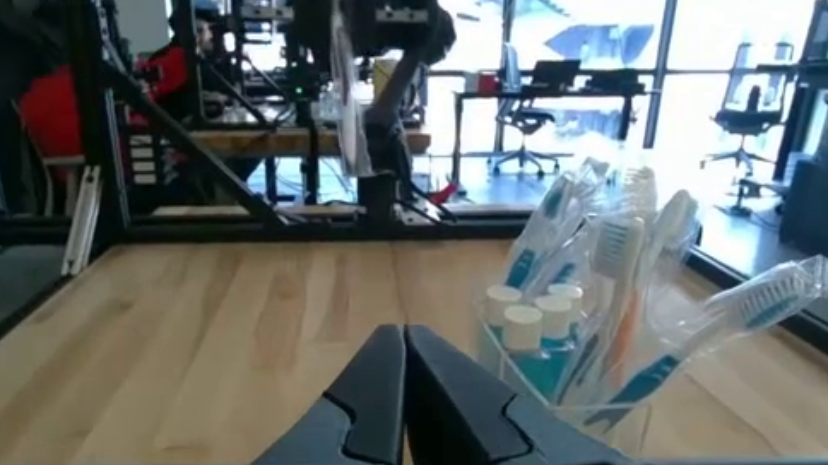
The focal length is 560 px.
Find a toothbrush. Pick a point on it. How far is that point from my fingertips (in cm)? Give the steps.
Where the fingertips would meet: at (411, 351), depth ~ 10.9 cm
Toothbrush: at (774, 298), depth ~ 21.4 cm
Forward = object depth - fingertip depth = 21.4 - 10.9 = 10.5 cm
Right of the fingertips ~ 15.2 cm
Down from the fingertips ~ -0.2 cm
Distance = sqrt(forward**2 + right**2 + down**2) = sqrt(10.5**2 + 15.2**2 + (-0.2)**2) = 18.5 cm
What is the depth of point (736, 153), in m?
3.657
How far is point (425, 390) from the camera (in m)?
0.085
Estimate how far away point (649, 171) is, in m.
0.288
